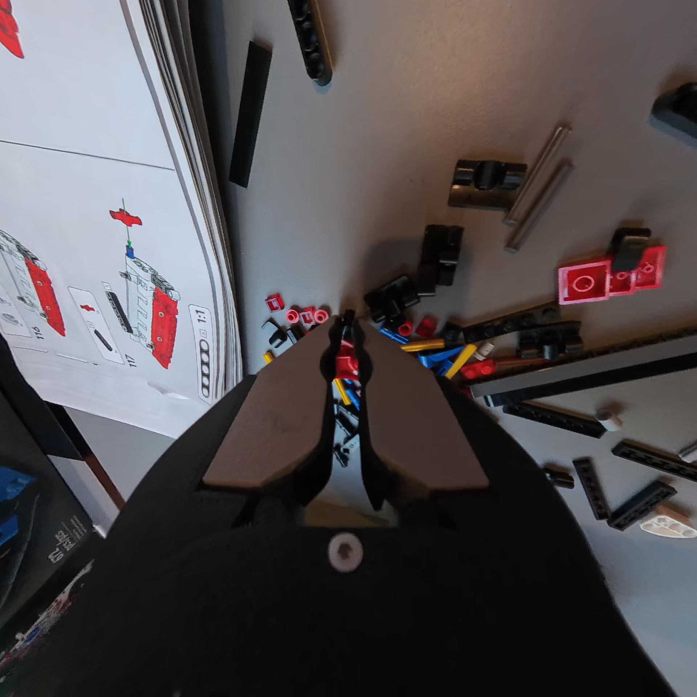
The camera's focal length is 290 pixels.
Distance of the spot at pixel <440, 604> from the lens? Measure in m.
About 0.044 m.
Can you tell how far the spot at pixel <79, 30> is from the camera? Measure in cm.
Roughly 8.6 cm.
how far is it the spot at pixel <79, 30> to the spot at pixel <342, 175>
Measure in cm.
Estimated: 8.8 cm.
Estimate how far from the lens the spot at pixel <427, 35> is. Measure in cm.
Close to 9.8 cm.
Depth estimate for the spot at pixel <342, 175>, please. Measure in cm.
That's 12.4 cm.
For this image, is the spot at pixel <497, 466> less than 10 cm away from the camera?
Yes.
